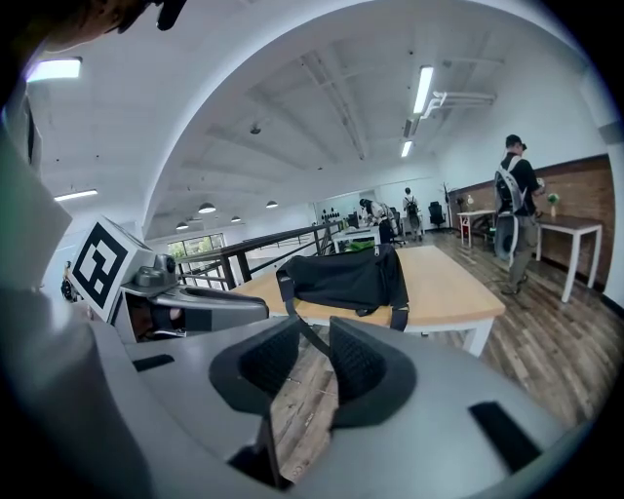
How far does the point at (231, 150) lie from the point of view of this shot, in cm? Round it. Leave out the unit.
332
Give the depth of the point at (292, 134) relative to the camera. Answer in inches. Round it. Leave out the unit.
136
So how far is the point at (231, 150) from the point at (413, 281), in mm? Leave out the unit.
4740
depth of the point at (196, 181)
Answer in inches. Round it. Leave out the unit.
151
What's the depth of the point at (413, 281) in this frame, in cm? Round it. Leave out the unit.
51
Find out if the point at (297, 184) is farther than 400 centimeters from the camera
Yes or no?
yes
